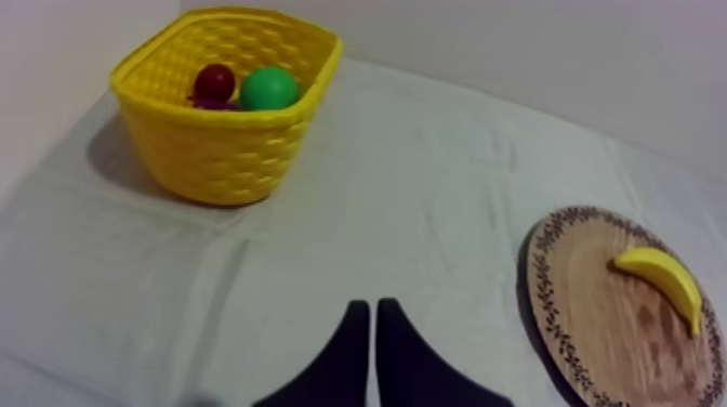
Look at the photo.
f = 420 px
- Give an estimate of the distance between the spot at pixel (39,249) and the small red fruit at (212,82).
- 0.244 metres
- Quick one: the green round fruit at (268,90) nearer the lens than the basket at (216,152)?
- no
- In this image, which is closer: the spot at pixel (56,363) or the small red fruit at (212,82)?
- the spot at pixel (56,363)
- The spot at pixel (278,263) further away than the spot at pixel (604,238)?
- no
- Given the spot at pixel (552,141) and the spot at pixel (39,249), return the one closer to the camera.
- the spot at pixel (39,249)
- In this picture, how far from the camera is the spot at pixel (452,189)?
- 0.440 metres
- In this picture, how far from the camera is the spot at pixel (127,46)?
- 0.476 metres
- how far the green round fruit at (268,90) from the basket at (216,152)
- 0.118 metres
